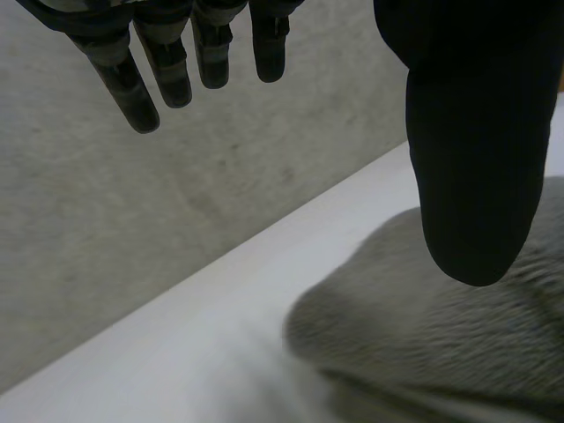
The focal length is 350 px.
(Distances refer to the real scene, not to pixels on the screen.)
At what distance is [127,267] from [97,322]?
0.098 metres

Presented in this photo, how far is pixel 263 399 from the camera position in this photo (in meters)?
0.299

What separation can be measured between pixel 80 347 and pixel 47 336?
5.1cm

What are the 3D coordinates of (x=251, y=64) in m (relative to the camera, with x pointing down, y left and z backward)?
(-0.289, 0.060, -0.664)

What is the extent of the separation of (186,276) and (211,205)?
13.4 centimetres

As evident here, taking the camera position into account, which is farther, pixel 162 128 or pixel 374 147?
pixel 374 147

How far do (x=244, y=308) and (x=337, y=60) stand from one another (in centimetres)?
57.9

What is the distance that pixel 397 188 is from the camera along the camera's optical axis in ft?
2.051

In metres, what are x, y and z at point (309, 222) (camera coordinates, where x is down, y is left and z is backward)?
(0.015, -0.048, -0.625)

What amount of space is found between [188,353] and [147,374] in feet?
0.166

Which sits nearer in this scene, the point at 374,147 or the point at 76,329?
the point at 76,329

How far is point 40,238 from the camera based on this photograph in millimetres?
516

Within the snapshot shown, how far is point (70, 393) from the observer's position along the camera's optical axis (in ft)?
1.408

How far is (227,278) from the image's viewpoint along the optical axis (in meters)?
0.546

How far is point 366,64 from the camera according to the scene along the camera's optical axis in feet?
2.598

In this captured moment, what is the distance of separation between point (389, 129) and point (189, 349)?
666mm

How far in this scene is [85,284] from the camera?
54.5 cm

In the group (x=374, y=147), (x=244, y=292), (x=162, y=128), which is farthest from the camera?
(x=374, y=147)

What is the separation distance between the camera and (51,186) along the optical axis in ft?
1.708

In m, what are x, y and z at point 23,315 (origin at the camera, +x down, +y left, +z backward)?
(0.150, 0.385, -0.509)

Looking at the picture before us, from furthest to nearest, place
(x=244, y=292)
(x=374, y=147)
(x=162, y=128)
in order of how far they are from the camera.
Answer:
1. (x=374, y=147)
2. (x=162, y=128)
3. (x=244, y=292)

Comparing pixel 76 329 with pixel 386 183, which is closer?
pixel 76 329

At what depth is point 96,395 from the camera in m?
0.401
